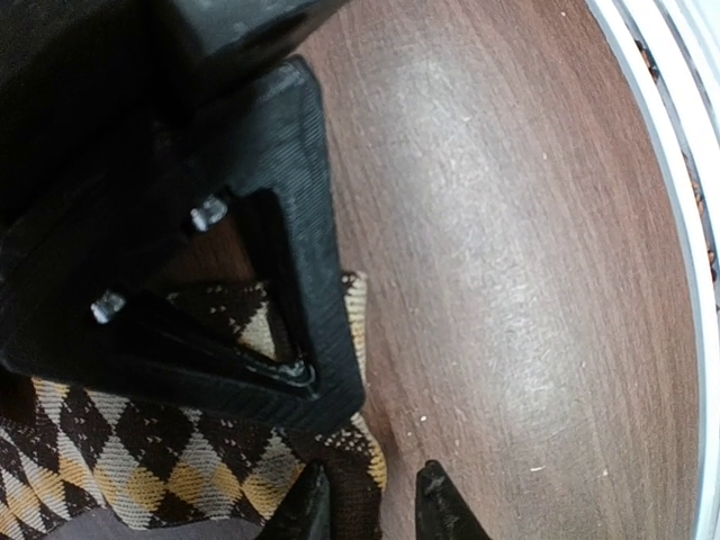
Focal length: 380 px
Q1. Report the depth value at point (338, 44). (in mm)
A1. about 103 mm

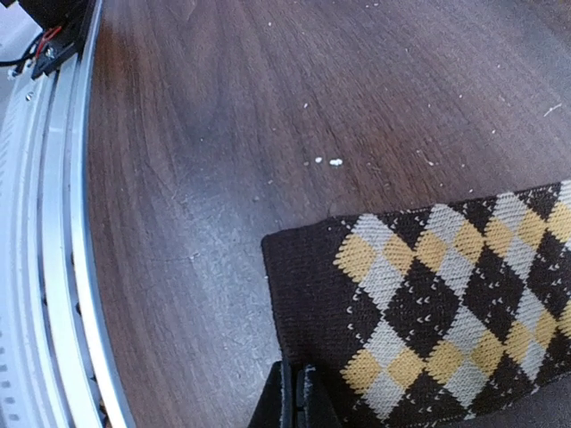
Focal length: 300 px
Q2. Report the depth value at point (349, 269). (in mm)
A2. about 99 mm

